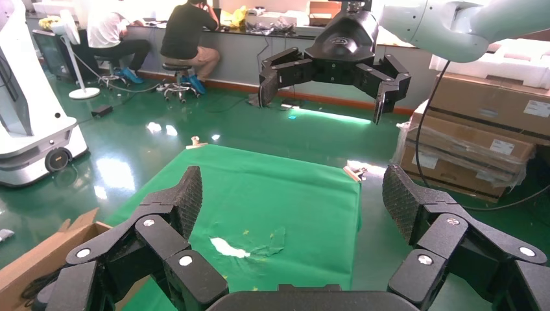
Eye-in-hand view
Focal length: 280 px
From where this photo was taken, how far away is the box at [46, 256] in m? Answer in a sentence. I'd estimate 0.54 meters.
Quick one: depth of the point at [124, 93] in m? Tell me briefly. Estimated at 3.50 meters.
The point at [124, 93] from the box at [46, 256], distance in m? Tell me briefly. Close to 3.45 meters.
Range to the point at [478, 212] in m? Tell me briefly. Close to 1.76 meters.
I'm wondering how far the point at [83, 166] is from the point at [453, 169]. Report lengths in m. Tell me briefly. Around 2.71 meters, point to point.
